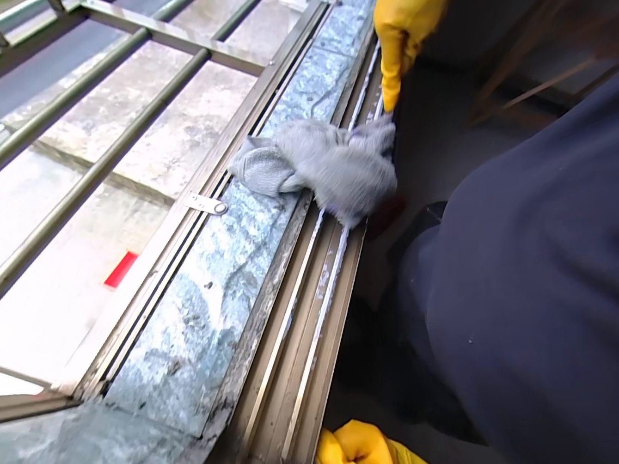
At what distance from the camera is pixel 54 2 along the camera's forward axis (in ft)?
1.441

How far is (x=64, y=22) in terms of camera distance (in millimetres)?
465

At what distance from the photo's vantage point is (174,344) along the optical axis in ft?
0.821

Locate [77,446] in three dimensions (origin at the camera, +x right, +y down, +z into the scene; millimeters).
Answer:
(-124, 114, 144)

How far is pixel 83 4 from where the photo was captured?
460mm

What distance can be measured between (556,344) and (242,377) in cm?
23.9

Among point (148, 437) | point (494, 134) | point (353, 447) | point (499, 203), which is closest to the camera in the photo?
point (148, 437)

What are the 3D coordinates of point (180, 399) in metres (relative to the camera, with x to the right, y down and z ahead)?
(-0.113, 0.145, 0.235)

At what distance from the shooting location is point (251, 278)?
0.957ft

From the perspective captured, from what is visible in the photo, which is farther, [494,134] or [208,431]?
[494,134]

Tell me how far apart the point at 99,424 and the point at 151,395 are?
5.8cm

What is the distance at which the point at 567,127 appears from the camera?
0.195m

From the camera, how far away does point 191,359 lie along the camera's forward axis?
0.247m

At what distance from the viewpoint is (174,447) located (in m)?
0.192

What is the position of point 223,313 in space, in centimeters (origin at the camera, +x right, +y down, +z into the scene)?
(-8.7, 8.1, 26.9)

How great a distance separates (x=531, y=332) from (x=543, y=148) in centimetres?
13.5

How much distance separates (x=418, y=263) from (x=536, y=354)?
0.581 feet

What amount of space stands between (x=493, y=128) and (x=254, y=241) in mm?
2177

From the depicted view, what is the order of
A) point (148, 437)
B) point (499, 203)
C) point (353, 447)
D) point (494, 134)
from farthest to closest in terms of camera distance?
point (494, 134)
point (353, 447)
point (499, 203)
point (148, 437)

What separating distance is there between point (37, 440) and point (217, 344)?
128 millimetres

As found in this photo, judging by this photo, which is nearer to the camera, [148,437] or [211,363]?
[148,437]

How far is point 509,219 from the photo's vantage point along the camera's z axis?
0.666 feet

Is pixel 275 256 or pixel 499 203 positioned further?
pixel 275 256
